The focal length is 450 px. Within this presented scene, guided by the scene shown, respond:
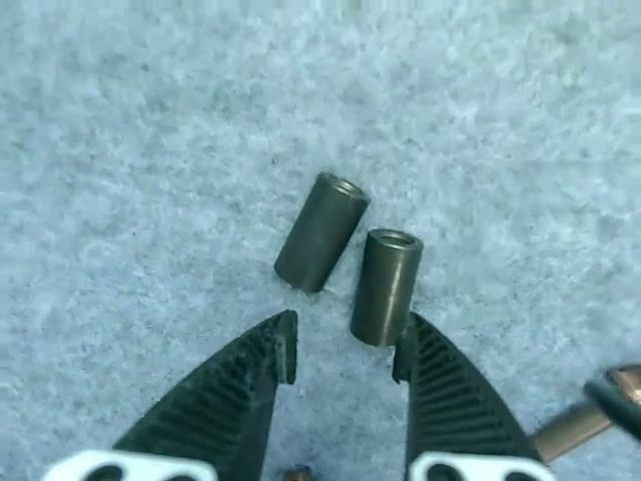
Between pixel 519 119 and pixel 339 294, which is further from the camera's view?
pixel 339 294

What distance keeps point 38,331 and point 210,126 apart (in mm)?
105

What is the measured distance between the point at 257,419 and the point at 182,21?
0.113m

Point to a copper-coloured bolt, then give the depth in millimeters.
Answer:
(571, 426), 153 millimeters

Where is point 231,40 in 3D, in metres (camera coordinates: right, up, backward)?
(-0.030, 0.060, -0.135)

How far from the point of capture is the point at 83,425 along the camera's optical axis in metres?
0.182

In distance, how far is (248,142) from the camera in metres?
0.143

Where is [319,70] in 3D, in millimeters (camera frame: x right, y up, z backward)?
(-4, 51, -135)

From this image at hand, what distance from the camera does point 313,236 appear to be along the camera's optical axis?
0.446 feet

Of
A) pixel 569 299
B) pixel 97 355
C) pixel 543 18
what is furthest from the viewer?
pixel 97 355

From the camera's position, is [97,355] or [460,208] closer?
[460,208]

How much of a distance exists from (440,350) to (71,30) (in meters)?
0.143

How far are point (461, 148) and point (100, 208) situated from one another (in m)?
0.121

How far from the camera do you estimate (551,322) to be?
15.0 cm

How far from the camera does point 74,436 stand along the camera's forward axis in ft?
0.604

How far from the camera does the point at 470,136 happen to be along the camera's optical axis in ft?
0.446

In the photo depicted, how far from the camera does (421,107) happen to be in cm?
13.5

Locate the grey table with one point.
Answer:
[121, 150]

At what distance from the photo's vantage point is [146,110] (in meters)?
0.143
